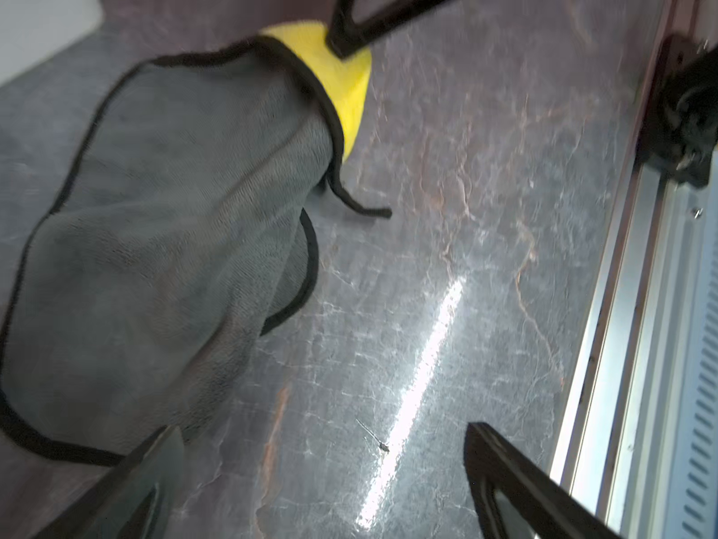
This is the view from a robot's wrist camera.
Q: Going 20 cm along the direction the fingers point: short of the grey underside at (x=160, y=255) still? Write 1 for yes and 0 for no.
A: 0
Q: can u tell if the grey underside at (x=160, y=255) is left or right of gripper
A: left
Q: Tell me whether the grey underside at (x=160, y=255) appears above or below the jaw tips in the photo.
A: above
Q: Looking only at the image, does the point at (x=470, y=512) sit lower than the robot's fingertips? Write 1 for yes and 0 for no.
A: 1
